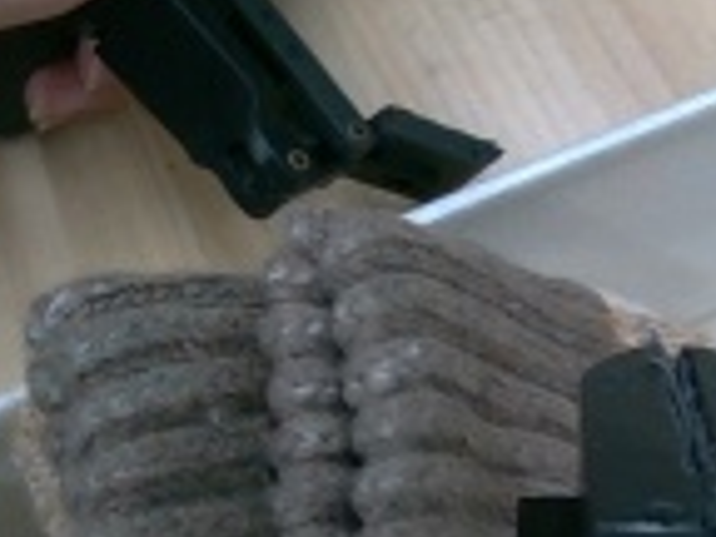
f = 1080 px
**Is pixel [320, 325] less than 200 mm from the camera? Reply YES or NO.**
YES

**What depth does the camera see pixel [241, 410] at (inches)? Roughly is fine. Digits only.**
6

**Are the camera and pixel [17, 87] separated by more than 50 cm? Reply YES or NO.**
NO

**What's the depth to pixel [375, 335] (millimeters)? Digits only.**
138

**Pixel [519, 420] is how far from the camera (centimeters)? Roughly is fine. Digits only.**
15

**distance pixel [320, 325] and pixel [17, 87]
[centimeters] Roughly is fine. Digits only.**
19

